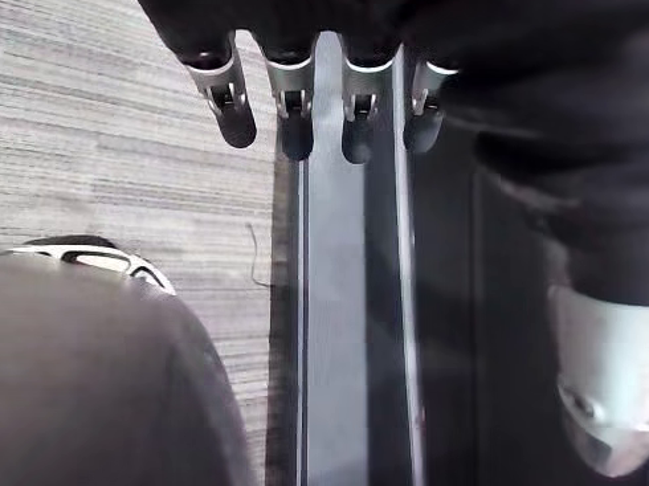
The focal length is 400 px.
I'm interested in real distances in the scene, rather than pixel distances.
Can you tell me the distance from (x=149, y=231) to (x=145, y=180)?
0.07m

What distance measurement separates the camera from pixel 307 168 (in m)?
0.56

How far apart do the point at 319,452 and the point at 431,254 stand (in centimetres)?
32.7

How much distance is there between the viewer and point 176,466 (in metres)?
0.15

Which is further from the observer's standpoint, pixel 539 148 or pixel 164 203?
pixel 164 203

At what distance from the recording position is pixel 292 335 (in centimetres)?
56.8

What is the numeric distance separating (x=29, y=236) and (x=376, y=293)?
1.491 ft

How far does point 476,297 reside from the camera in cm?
65.0

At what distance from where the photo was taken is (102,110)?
55.9 centimetres

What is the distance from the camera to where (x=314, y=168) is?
0.56m

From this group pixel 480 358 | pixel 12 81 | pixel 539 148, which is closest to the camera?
pixel 539 148

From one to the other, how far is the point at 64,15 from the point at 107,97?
0.368 feet

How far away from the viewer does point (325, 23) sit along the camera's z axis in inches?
3.12

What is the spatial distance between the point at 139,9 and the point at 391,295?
1.792 ft

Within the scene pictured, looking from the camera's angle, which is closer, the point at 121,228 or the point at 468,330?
the point at 121,228

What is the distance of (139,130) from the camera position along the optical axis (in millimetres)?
578

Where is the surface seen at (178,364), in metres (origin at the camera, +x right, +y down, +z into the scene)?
(-0.069, 0.058, 0.193)

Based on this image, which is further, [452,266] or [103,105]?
[452,266]

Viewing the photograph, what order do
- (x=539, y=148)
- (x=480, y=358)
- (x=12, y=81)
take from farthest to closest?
1. (x=480, y=358)
2. (x=12, y=81)
3. (x=539, y=148)

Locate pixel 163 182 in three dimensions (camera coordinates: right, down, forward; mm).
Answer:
(-228, -86, 588)

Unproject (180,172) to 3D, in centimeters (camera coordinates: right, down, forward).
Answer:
(-20.7, -10.2, 59.9)

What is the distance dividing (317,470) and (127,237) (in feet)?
1.32

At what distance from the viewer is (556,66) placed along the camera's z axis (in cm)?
4.6
